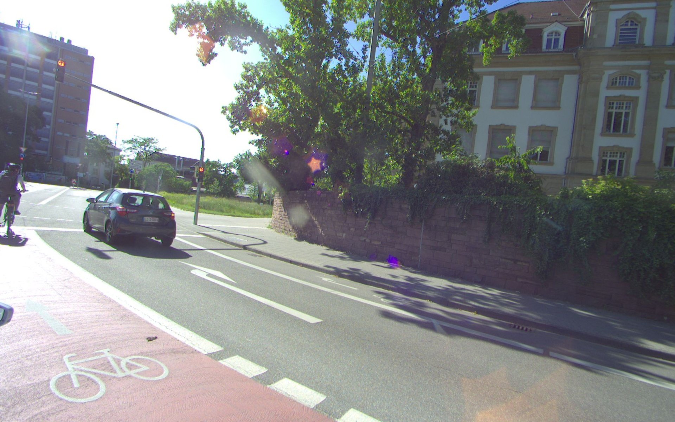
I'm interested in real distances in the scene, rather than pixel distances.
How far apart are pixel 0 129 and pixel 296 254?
322ft

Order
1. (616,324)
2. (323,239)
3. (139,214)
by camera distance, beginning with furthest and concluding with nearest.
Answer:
1. (323,239)
2. (139,214)
3. (616,324)

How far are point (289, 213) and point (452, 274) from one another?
10649 mm

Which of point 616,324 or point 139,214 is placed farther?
point 139,214

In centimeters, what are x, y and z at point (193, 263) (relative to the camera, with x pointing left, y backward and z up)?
(352, -840, -100)

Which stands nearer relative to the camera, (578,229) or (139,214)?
(578,229)

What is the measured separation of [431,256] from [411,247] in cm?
77

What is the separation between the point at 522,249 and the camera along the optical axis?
31.1 ft

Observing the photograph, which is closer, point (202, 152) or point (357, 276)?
point (357, 276)

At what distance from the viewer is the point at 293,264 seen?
10669mm

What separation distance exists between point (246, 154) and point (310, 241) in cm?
4661

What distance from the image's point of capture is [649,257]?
7776mm

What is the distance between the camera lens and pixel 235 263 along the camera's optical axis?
9350mm

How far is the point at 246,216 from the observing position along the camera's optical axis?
32486 mm

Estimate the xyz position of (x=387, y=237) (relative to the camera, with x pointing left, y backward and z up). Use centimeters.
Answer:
(-173, -1248, -58)

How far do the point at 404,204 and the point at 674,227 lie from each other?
682cm

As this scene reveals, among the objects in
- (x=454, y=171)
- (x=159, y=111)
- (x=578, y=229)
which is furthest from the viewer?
(x=159, y=111)

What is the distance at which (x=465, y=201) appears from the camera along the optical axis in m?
10.5

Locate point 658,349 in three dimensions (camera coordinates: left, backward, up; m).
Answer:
(-5.47, -5.93, -2.12)

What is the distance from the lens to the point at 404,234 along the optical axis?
1198 centimetres

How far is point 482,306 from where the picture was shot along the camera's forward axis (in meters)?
7.58

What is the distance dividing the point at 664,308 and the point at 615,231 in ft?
6.14

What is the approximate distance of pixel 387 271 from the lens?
1064cm
